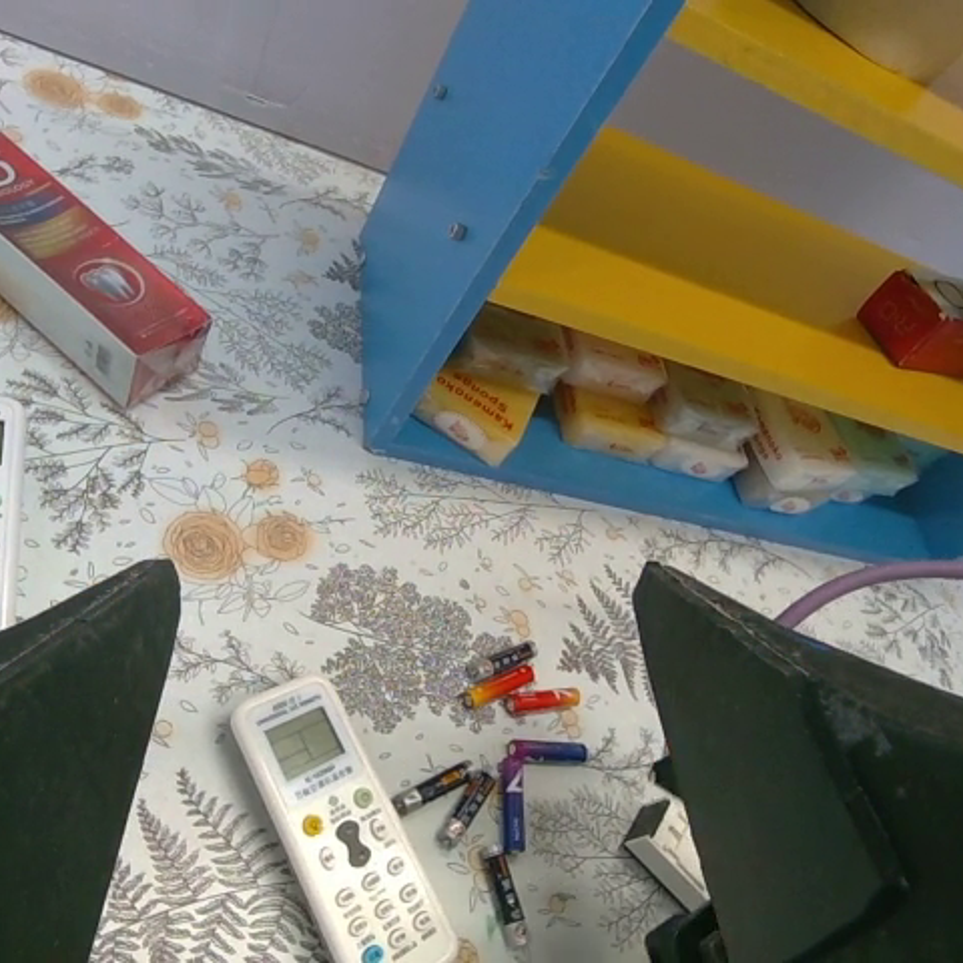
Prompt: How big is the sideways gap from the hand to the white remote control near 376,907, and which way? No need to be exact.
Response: 14 mm left

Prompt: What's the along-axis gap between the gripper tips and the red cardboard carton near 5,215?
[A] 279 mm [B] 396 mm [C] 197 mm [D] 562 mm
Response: A

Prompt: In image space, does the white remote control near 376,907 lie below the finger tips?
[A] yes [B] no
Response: A

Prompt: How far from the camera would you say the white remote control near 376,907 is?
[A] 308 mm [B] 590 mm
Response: A

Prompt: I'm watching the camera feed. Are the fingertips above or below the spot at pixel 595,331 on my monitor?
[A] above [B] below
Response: B

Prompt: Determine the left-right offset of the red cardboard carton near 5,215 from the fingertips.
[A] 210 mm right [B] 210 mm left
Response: B

